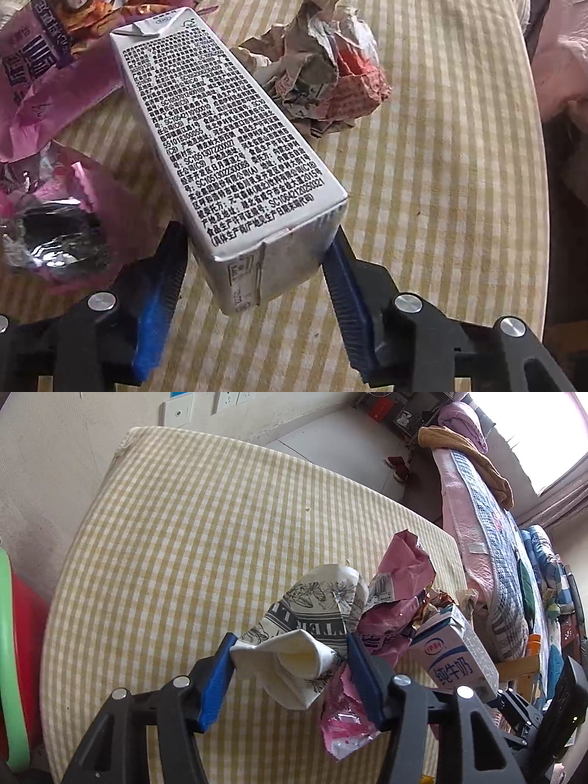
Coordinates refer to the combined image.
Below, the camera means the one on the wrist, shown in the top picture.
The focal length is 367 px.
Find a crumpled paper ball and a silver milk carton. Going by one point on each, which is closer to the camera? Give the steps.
Crumpled paper ball: pixel (324, 69), depth ≈ 14.5 cm
Silver milk carton: pixel (221, 145), depth ≈ 9.6 cm
Depths: 9.6 < 14.5
Answer: silver milk carton
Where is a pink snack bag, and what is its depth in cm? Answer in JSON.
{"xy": [73, 46], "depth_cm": 14.4}
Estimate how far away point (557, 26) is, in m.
0.254
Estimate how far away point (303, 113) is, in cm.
16.0
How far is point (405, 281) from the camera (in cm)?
14.8
